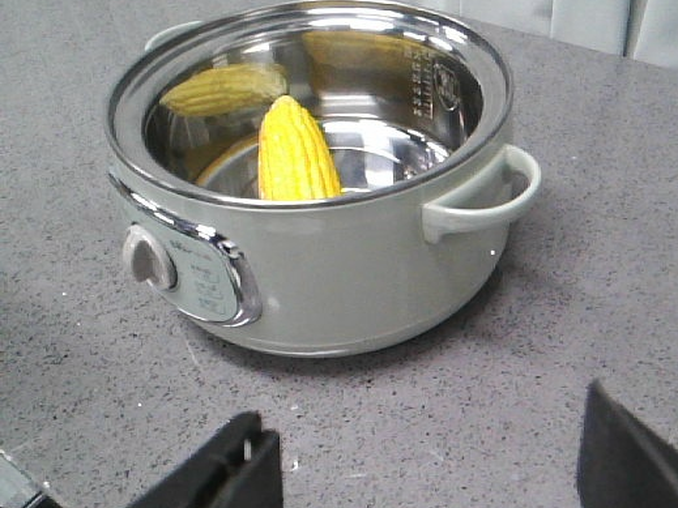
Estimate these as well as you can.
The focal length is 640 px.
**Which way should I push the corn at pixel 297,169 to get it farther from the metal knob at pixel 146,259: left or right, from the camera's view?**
Right

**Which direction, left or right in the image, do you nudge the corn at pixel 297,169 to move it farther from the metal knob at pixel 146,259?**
Right

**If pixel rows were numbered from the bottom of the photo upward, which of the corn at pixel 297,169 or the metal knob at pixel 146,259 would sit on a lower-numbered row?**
The metal knob

